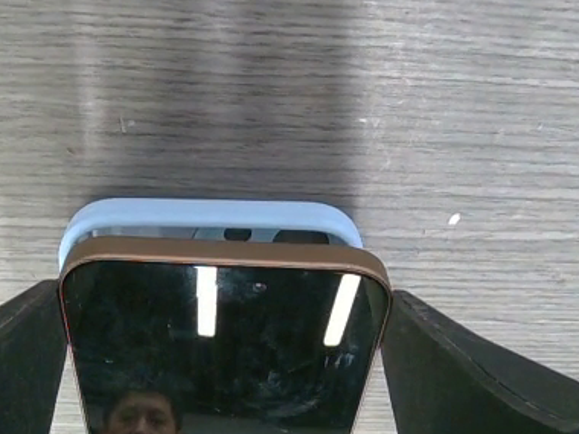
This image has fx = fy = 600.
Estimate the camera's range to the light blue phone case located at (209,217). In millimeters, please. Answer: 151 millimeters
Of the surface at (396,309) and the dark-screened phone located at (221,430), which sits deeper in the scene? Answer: the dark-screened phone located at (221,430)
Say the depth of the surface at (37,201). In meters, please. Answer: 0.156 meters
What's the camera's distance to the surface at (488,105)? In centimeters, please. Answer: 15.6 centimeters
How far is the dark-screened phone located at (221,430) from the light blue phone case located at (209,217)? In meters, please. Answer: 0.056 meters
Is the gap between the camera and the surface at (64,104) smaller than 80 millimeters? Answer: no
